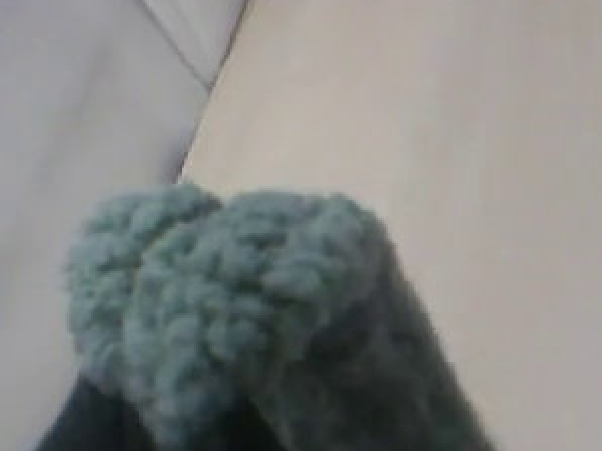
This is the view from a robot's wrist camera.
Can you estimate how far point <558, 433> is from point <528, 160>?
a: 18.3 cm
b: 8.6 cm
a
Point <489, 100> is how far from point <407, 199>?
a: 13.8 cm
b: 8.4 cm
b
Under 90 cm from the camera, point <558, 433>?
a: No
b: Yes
b
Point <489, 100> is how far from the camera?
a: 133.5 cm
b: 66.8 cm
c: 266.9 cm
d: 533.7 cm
b
